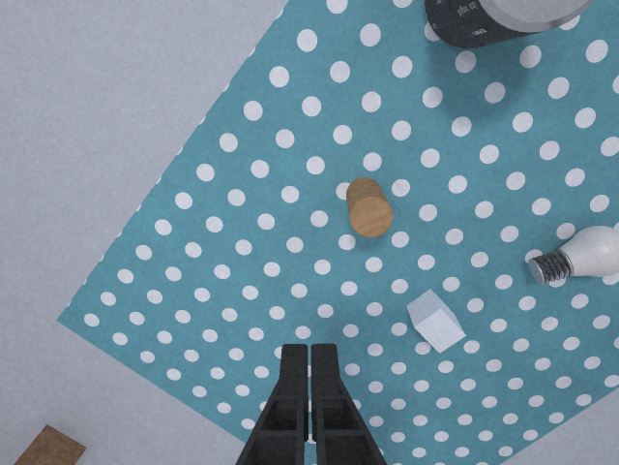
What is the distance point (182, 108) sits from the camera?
3.600ft

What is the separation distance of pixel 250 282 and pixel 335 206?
0.116 m

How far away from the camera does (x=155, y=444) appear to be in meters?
1.574

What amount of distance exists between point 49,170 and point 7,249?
341 millimetres

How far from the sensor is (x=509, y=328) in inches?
15.59

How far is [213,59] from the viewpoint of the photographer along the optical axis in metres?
1.047

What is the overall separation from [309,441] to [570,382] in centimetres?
29.9

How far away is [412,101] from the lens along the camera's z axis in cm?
32.2

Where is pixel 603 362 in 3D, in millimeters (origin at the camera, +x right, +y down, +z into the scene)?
(308, 137, 406)

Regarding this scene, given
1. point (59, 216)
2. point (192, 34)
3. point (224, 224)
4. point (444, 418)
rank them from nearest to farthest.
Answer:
point (224, 224) → point (444, 418) → point (192, 34) → point (59, 216)

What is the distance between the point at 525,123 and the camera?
32.4cm

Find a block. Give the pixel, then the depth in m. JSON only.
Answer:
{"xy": [435, 321], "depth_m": 0.354}

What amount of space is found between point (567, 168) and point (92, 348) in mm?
1559

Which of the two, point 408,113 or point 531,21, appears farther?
point 408,113

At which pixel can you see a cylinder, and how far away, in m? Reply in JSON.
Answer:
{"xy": [368, 207], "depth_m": 0.287}

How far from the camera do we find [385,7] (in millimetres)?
299

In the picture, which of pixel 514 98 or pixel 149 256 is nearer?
pixel 514 98

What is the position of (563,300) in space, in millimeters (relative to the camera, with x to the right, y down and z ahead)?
(251, 67, 382)

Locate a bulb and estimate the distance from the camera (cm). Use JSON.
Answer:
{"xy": [580, 257], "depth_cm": 32.8}

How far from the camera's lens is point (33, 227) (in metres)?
1.250
